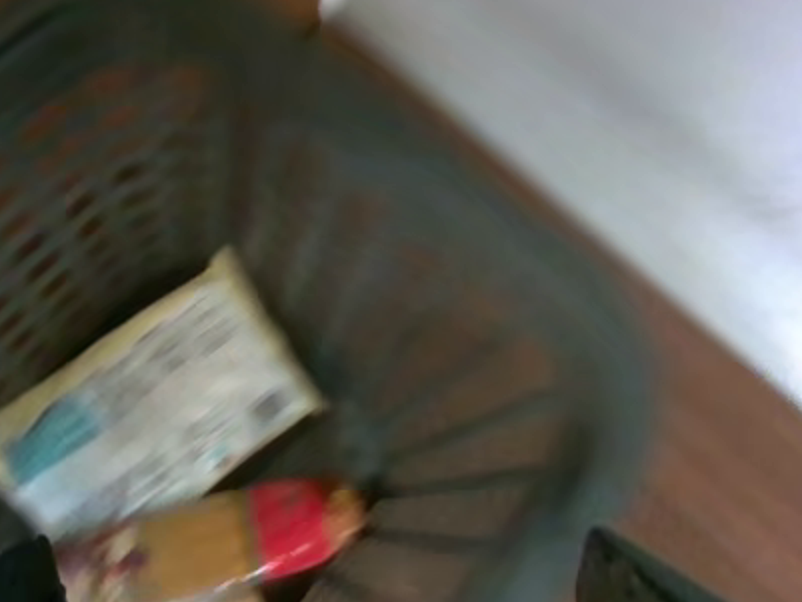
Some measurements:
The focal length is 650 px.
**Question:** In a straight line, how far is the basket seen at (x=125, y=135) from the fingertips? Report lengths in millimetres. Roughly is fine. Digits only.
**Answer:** 312

